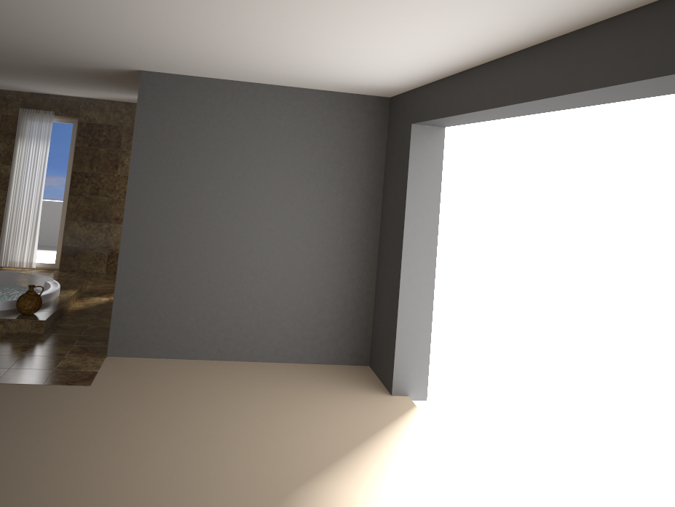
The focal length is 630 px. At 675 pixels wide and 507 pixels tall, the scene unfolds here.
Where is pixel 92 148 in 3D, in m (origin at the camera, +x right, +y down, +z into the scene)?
(-3.56, -1.49, 9.02)

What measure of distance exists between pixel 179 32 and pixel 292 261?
2763mm

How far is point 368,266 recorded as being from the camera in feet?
19.9

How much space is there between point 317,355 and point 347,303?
53 centimetres

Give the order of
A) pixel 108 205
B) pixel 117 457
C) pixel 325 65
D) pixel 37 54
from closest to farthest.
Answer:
1. pixel 117 457
2. pixel 325 65
3. pixel 37 54
4. pixel 108 205

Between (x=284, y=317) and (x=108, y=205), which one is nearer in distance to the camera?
(x=284, y=317)

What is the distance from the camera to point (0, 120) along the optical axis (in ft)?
28.6

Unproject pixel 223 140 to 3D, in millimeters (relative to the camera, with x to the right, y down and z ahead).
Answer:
(-1035, -1011, 5650)

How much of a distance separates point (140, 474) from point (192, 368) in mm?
1834

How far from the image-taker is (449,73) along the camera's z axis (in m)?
4.26

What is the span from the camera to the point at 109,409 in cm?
466

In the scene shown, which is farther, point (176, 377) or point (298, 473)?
point (176, 377)

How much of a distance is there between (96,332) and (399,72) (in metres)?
3.99

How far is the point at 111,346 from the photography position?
5.73 metres

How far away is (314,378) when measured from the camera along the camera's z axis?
571cm

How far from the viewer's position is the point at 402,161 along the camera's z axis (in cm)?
543

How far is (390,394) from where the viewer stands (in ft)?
18.1

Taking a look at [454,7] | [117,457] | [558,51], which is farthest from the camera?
[117,457]

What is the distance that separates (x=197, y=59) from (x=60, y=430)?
2.61 m

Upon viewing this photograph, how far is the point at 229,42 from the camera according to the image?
3792 millimetres

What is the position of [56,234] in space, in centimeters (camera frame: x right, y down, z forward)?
(-508, -33, 1154)

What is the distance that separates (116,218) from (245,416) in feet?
17.7

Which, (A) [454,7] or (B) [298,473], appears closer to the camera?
(A) [454,7]
